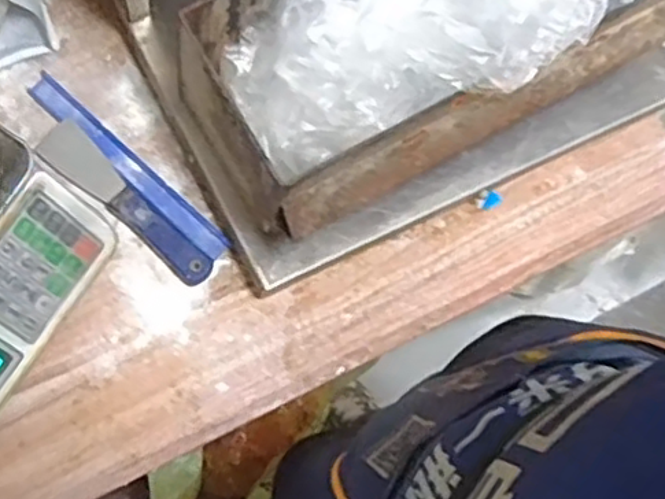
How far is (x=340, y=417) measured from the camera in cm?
143.9

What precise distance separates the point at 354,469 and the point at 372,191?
24.5 cm

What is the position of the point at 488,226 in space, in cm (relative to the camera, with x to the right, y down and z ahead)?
(15.4, -2.2, 83.3)

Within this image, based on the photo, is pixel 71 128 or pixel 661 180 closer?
pixel 71 128

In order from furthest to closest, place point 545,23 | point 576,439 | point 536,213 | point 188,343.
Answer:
point 536,213
point 188,343
point 545,23
point 576,439

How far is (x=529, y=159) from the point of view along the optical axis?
82.5 centimetres

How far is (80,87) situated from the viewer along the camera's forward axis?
797 mm

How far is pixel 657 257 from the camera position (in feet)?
5.729

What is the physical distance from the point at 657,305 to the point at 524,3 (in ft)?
4.137

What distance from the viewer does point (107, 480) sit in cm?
70.7

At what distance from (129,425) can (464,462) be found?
377 mm

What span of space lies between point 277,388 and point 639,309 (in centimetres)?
118.6

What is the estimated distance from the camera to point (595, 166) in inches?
34.45

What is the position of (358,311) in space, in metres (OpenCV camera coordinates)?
(0.023, 0.062, 0.786)

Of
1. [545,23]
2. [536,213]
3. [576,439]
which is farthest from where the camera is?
[536,213]

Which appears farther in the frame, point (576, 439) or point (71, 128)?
point (71, 128)

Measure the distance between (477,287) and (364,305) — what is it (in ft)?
0.379

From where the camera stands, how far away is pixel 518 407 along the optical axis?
473 mm

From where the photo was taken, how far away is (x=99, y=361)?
730mm

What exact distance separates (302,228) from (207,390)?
0.622 ft

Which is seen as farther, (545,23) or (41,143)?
(41,143)

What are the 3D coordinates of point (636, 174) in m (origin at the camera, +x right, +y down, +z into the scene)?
(0.312, -0.077, 0.885)

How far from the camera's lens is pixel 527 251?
0.834 m
